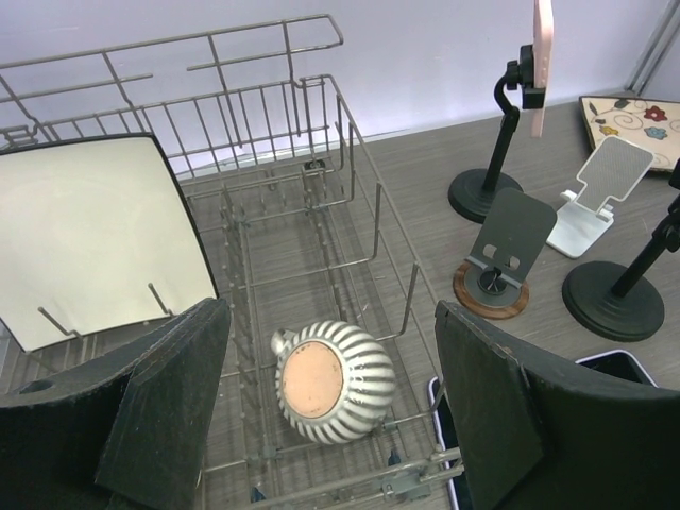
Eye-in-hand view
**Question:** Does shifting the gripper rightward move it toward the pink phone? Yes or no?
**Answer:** yes

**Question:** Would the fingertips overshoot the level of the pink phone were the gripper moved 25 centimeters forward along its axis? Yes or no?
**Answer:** no

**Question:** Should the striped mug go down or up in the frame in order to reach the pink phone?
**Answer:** up

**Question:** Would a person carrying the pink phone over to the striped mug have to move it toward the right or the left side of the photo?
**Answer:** left

